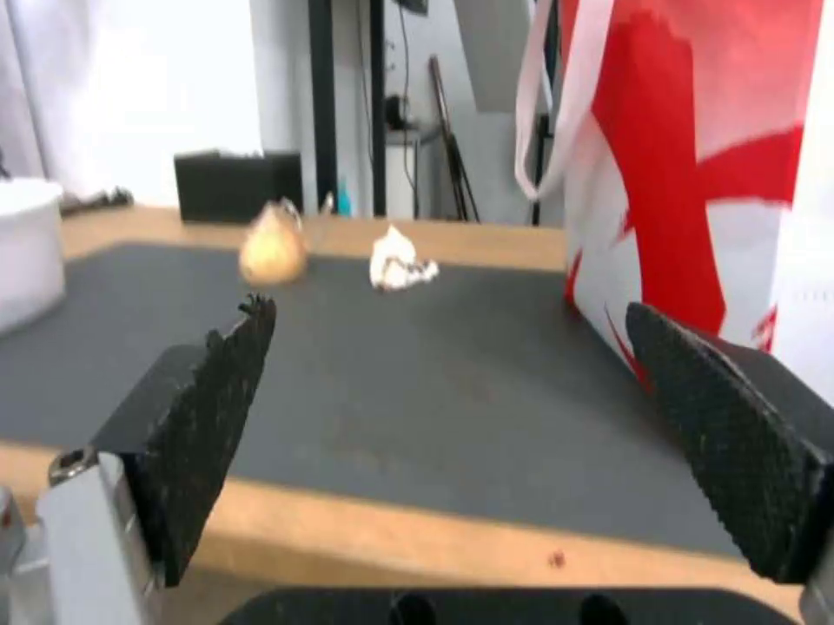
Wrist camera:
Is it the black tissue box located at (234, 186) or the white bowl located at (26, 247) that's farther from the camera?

the black tissue box

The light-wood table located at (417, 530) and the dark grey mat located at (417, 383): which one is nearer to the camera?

the light-wood table

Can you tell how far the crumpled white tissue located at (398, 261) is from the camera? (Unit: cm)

~55.5 cm

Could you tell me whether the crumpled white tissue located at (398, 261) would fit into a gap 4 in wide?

yes

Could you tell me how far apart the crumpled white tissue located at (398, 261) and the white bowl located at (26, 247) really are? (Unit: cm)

~38.6 cm

